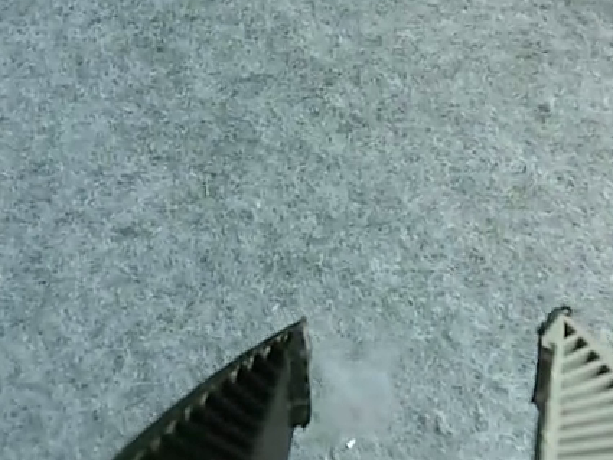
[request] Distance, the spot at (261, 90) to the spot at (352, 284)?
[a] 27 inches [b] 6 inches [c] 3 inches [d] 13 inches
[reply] [c]
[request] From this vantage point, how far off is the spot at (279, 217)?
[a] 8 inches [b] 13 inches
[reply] [a]
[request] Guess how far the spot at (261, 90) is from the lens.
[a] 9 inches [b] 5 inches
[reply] [a]
